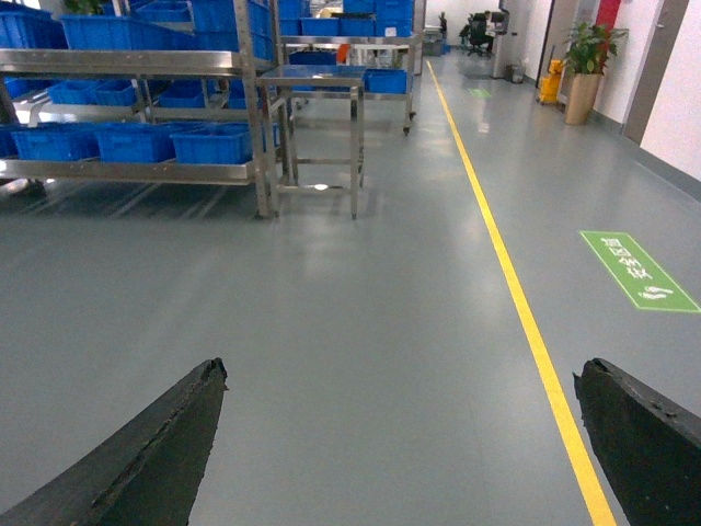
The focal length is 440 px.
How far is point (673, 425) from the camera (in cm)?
7.8
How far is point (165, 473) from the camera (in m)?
0.07
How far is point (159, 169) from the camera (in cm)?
234.6
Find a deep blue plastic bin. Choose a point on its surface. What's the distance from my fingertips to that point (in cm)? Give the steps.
Where the fingertips would meet: at (396, 372), depth ≈ 10.1 cm
Deep blue plastic bin: at (215, 143), depth ≈ 227.2 cm
Forward = object depth − fingertip depth = 227.2 − 10.1 = 217.1 cm
Right of the fingertips ≈ -74.5 cm
Down from the fingertips ≈ -69.6 cm
Distance = √(forward² + right² + down²) = √(217.1² + (-74.5)² + (-69.6)²) = 239.8 cm
